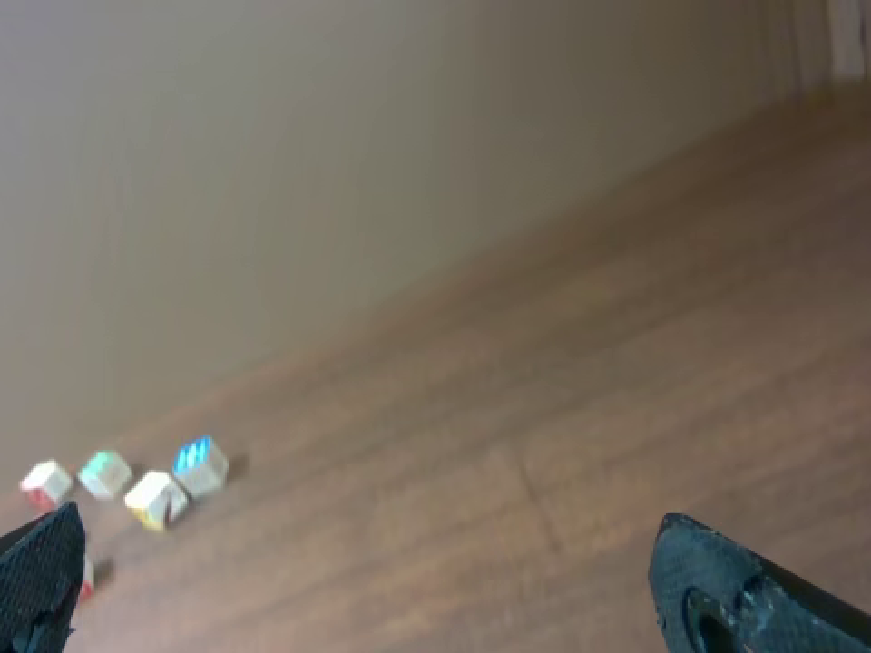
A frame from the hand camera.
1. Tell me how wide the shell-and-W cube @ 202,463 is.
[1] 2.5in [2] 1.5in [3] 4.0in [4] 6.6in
2
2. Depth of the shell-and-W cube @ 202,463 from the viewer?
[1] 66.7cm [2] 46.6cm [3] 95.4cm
2
